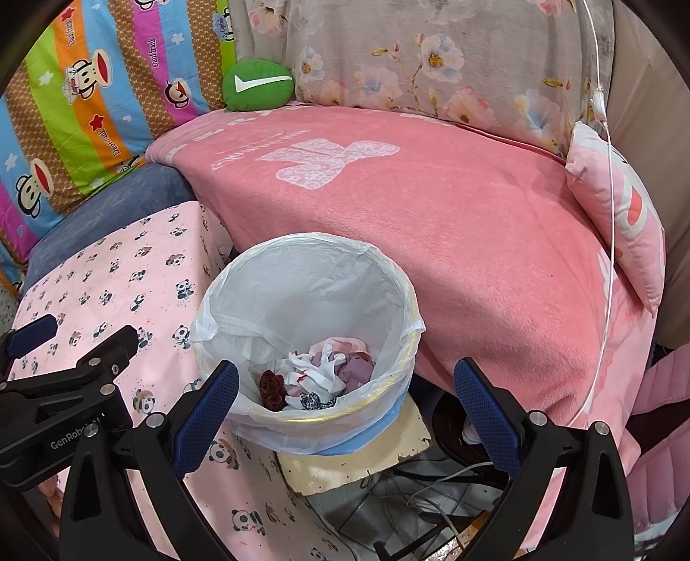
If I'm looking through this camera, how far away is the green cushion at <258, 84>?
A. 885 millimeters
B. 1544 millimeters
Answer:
A. 885 millimeters
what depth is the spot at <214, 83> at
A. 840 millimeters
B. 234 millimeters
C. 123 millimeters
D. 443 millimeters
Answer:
A. 840 millimeters
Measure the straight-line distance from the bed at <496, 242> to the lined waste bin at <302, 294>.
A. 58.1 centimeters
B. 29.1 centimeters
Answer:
B. 29.1 centimeters
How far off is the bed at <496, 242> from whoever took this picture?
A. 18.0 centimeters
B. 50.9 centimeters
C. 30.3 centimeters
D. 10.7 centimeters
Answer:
C. 30.3 centimeters
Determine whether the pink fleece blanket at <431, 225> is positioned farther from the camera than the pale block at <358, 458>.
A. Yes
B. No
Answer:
B. No
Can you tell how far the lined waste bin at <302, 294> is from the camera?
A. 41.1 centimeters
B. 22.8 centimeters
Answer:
A. 41.1 centimeters
